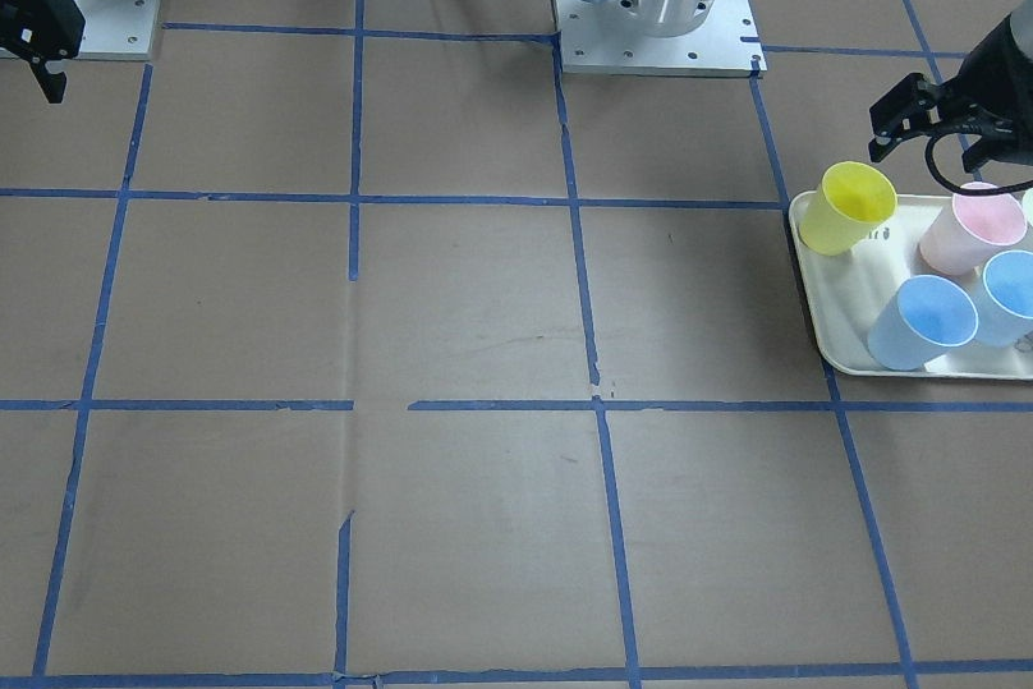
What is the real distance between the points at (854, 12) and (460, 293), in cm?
67.5
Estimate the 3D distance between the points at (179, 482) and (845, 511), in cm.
61.2
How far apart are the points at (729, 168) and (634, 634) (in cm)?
53.0
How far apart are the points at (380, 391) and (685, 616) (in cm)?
33.7
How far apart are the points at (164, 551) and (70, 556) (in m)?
0.079
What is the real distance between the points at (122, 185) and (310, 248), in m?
0.221
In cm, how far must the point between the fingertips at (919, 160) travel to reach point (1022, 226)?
17.1
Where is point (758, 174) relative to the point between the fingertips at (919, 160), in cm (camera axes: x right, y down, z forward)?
-7.7, -0.8, 19.1
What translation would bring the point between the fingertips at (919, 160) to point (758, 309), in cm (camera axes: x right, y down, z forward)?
-11.1, 14.3, 10.1
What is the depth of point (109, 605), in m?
0.752
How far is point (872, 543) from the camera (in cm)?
80.7
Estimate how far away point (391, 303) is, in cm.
90.9
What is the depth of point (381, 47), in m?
1.085
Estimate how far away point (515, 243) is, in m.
0.950
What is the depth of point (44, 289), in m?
0.900
